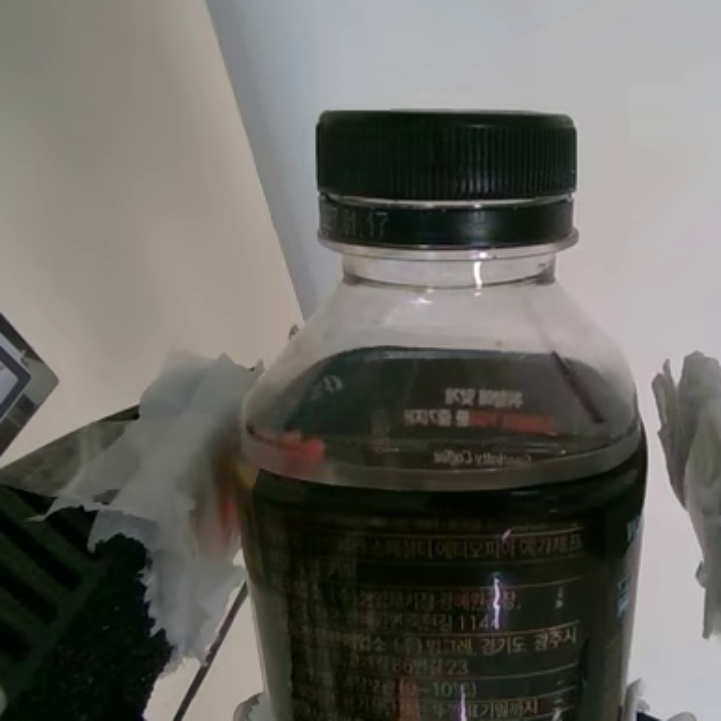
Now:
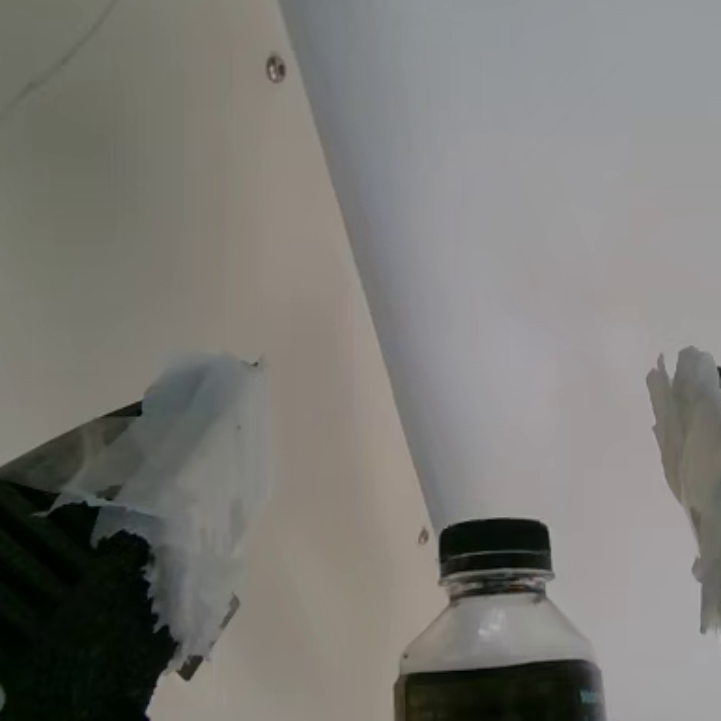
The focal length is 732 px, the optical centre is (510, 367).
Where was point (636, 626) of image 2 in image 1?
hidden
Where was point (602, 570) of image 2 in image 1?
hidden
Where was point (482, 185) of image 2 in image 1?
out of view
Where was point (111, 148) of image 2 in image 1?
out of view
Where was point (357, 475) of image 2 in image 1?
[210, 253]
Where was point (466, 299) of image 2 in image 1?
[340, 47]
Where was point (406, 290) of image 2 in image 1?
[267, 31]
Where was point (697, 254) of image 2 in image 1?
out of view
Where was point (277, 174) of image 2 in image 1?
out of view
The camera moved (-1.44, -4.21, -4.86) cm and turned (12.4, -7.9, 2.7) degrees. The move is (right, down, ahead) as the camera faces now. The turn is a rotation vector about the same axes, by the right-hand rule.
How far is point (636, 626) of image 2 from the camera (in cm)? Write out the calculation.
Same point in image 1: hidden, so can't triangulate
Depth by eye ~ 74.5 cm
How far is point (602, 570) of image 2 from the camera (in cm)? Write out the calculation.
Same point in image 1: hidden, so can't triangulate
Depth by eye ~ 70.6 cm
